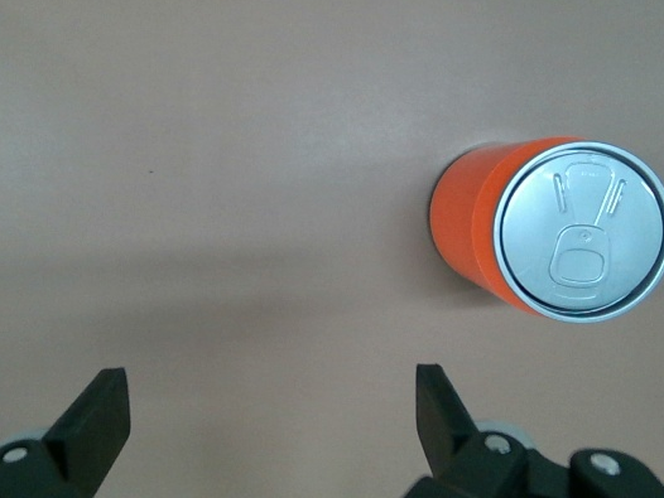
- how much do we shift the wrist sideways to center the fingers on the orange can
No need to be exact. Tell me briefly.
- 10 inches to the right, approximately.
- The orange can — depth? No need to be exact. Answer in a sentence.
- I'd estimate 17 inches.
